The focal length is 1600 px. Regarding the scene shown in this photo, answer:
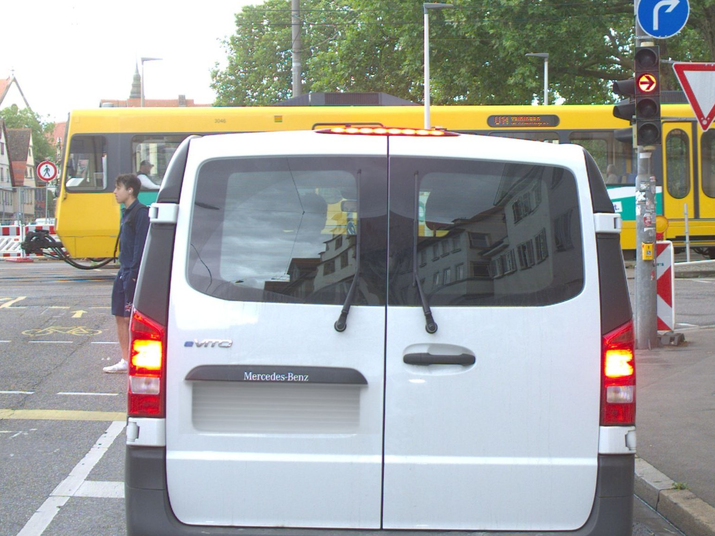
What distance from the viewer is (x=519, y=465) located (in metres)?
5.48

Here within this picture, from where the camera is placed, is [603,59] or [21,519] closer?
[21,519]

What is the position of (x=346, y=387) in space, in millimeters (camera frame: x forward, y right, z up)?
(5450, -36, -404)

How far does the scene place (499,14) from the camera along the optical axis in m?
49.1

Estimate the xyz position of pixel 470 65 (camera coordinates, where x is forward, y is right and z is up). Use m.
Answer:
(50.07, 3.55, 6.30)

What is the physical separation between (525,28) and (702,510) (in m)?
34.9

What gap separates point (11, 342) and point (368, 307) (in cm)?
1319

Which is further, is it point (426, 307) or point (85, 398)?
point (85, 398)

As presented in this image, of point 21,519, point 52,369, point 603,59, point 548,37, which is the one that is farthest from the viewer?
point 603,59

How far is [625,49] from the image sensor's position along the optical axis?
48188 millimetres

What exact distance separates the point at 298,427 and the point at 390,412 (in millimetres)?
320

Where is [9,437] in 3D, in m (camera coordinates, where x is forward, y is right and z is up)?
(11.03, -2.41, -1.16)

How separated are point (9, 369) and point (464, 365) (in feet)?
34.3

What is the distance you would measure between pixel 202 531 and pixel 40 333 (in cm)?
1406

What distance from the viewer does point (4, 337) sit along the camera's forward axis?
18678 millimetres

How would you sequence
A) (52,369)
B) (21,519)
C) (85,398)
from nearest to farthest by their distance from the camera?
(21,519), (85,398), (52,369)

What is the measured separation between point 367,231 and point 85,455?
5506 millimetres

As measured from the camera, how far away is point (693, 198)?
3294 cm

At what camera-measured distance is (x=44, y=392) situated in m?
13.5

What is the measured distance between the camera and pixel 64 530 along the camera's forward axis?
799 cm

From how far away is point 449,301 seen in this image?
17.8ft

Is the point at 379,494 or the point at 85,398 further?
the point at 85,398

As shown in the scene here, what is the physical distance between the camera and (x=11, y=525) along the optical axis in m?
8.05
